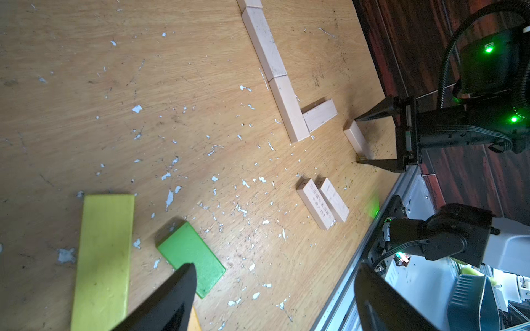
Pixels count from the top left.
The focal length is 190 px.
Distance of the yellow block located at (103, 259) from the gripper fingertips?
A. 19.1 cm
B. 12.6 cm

B

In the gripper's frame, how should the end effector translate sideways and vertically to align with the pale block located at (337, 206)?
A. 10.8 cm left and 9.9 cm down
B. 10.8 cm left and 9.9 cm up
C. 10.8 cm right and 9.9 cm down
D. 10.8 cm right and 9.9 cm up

C

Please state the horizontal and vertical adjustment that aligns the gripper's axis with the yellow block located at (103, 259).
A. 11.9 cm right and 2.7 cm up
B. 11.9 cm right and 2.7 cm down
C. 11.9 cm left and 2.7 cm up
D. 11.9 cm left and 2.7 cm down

D

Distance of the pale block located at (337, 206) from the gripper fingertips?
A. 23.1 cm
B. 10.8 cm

A

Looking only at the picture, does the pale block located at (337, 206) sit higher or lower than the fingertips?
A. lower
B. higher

B

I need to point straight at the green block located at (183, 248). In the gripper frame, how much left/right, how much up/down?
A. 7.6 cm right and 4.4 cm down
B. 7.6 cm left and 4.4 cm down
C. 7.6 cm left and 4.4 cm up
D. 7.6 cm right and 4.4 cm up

B

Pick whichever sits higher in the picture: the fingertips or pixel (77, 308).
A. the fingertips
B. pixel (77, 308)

A

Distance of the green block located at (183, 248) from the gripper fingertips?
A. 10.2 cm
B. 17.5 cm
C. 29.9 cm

A

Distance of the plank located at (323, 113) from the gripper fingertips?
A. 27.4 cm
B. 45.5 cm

A

